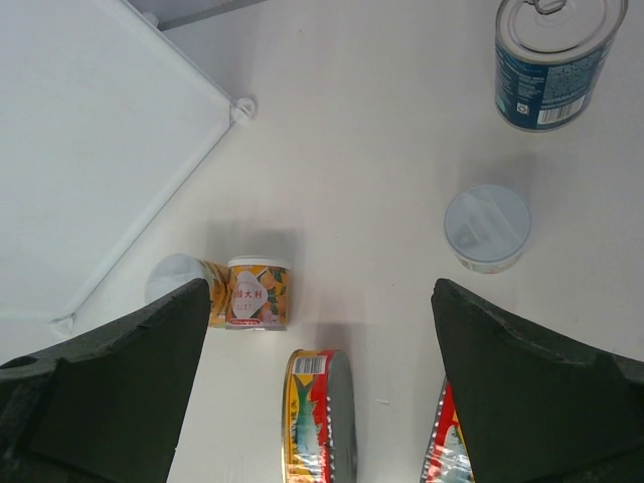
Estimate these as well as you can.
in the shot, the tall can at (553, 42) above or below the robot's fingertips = Above
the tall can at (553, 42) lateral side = Right
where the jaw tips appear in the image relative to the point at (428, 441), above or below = Above
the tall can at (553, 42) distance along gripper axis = 216 millimeters
